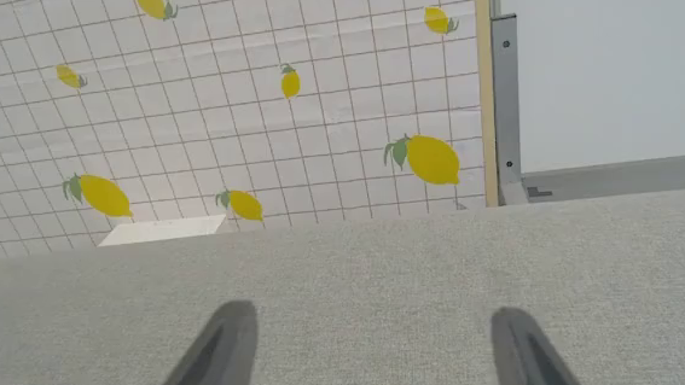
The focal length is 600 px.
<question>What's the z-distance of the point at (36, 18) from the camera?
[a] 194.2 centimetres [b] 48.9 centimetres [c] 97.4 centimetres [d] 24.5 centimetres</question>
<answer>[c] 97.4 centimetres</answer>
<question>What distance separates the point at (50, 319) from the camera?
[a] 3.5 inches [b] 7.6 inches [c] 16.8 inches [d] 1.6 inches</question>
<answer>[c] 16.8 inches</answer>
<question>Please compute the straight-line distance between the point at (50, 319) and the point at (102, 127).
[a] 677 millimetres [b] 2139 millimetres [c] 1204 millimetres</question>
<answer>[a] 677 millimetres</answer>
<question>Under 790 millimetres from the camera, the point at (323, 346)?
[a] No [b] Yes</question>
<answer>[b] Yes</answer>
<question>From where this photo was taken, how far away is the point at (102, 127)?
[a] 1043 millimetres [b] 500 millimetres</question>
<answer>[a] 1043 millimetres</answer>
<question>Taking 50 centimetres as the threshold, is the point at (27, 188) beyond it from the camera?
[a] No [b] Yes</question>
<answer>[b] Yes</answer>
